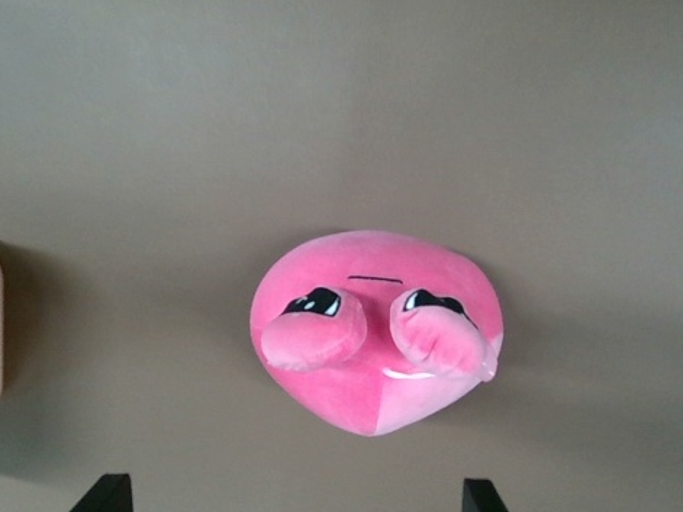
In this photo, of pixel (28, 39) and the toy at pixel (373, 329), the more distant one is pixel (28, 39).
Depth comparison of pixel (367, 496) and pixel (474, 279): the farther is pixel (367, 496).
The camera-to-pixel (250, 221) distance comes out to 0.495 m.
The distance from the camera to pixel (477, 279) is 0.411 m.
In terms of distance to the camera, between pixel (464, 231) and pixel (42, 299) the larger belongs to pixel (42, 299).
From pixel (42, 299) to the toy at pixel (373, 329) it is 0.377 m.
